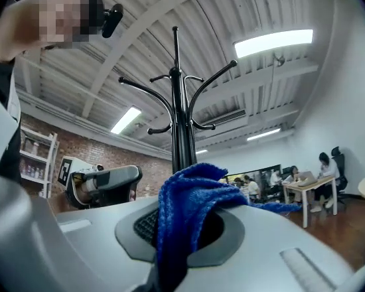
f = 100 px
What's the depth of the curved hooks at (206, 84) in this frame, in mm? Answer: 262 millimeters
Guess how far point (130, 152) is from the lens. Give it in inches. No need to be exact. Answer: 131 inches
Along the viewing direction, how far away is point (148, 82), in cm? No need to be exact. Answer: 171 centimeters
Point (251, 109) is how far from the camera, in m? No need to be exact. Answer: 2.51 meters
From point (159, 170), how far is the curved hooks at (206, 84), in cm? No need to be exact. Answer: 429 centimeters
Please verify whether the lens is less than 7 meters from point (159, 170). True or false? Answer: true
